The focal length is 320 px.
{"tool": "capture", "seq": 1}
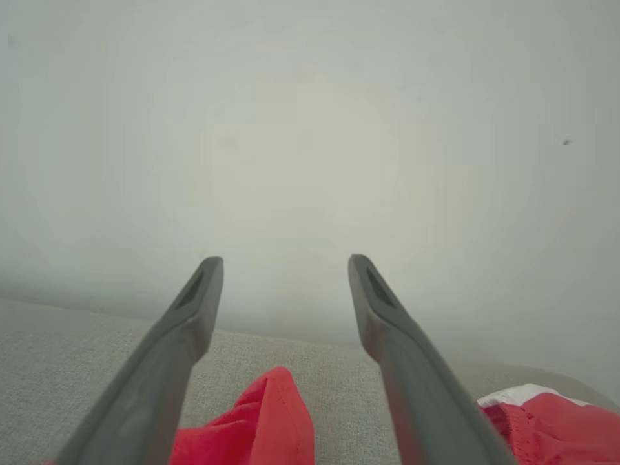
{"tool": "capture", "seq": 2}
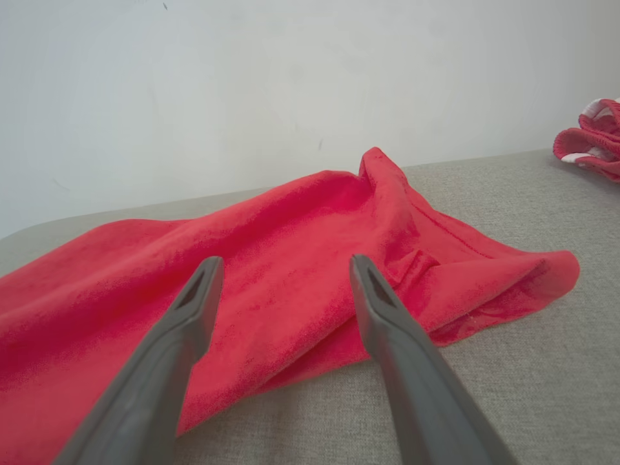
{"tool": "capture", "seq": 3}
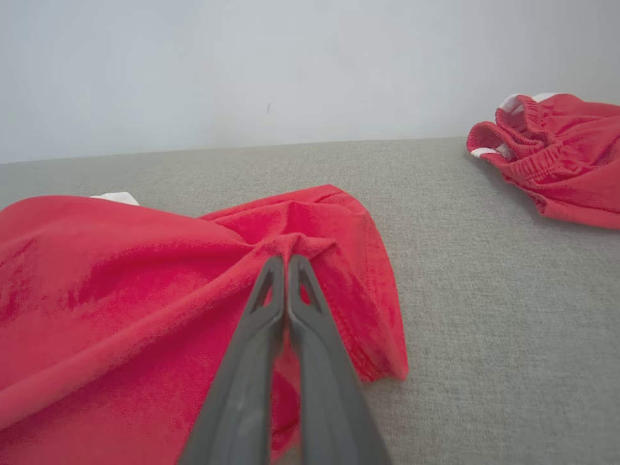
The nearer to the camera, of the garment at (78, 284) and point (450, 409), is point (450, 409).
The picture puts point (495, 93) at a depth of 46.4 cm.
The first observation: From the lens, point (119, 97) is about 33.5 cm away.
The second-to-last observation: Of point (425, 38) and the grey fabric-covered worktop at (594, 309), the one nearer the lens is the grey fabric-covered worktop at (594, 309).
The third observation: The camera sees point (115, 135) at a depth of 59.1 cm.
